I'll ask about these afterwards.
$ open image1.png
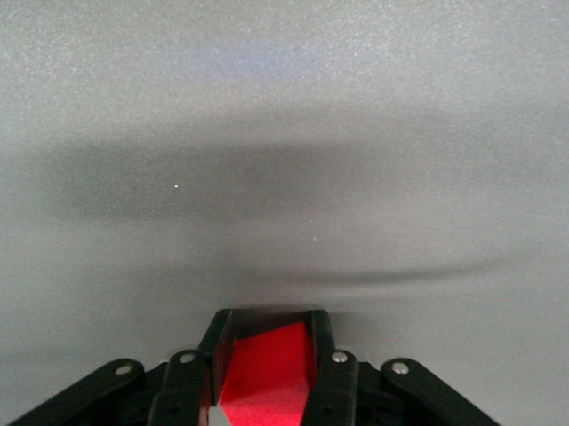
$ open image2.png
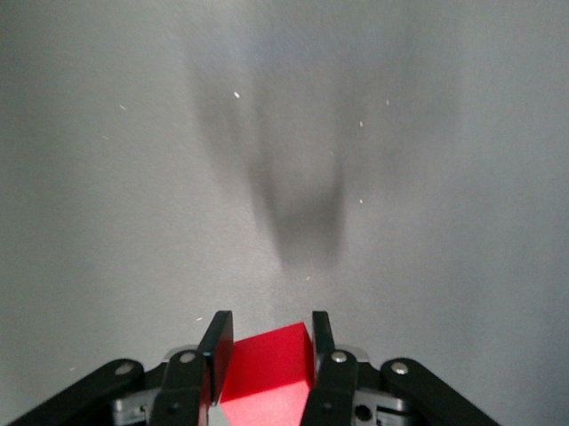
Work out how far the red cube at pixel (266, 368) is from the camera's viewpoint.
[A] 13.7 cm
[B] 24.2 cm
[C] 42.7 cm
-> [A]
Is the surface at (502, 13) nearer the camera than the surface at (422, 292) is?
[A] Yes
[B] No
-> [A]
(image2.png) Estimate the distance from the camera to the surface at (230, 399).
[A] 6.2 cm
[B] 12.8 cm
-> [B]
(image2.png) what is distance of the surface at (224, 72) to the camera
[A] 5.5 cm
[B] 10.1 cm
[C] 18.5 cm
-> [C]
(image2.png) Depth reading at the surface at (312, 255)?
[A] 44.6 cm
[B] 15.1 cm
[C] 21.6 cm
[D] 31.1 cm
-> [C]
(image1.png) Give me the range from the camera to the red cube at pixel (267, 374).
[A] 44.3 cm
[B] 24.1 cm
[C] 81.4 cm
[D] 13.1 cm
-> [D]
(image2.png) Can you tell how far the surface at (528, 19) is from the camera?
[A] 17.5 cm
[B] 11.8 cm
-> [A]
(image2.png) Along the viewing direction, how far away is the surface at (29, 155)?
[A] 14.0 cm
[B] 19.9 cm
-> [B]
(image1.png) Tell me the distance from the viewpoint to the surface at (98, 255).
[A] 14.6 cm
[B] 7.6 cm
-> [A]
